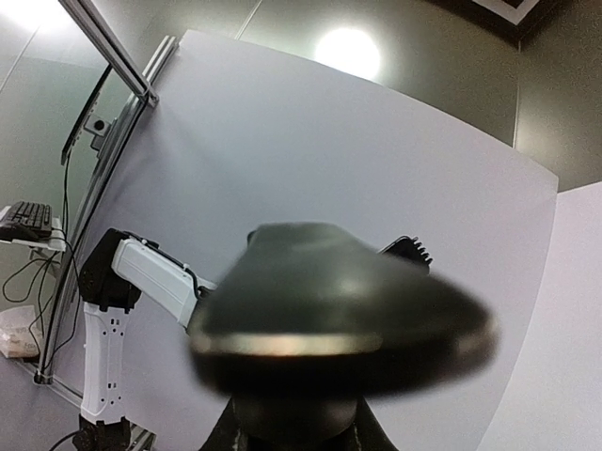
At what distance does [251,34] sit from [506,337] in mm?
1259

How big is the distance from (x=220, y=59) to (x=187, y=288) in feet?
1.875

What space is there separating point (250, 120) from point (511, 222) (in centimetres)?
64.4

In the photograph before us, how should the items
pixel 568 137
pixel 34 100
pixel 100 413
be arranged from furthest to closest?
pixel 34 100, pixel 568 137, pixel 100 413

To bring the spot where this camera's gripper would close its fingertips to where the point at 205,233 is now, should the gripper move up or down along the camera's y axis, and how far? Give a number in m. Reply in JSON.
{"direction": "up", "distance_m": 0.036}

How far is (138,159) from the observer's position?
2.127 ft

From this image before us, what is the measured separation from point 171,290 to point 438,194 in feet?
1.852

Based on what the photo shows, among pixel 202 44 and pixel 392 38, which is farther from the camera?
pixel 392 38

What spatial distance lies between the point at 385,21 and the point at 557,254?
1050mm

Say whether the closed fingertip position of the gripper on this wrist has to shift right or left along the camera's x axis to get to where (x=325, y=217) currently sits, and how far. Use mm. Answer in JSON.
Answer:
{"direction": "right", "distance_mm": 61}

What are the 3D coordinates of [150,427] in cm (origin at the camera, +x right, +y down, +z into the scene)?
(-32.4, 45.2, 58.3)

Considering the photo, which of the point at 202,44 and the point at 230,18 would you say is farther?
the point at 230,18

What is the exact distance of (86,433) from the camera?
1.179 ft

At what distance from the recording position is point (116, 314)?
1.375 feet

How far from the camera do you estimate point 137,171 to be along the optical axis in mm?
645

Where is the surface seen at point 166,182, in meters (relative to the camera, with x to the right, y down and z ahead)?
(-0.270, -0.091, 0.644)

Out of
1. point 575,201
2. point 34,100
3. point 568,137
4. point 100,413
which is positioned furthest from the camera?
point 34,100

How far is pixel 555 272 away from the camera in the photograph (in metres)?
0.597

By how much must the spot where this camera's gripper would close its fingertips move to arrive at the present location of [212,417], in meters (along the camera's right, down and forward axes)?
(-0.177, 0.356, 0.498)

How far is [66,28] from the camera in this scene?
41.96 inches

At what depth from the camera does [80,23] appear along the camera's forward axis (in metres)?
0.355

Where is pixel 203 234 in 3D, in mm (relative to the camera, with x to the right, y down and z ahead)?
(-182, 17, 634)

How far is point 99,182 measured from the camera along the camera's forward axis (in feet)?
2.009

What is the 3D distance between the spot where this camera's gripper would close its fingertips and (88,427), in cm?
49.6

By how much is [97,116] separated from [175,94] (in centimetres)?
18.8

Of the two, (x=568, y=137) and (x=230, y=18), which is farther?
(x=230, y=18)

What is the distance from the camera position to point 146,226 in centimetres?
63.3
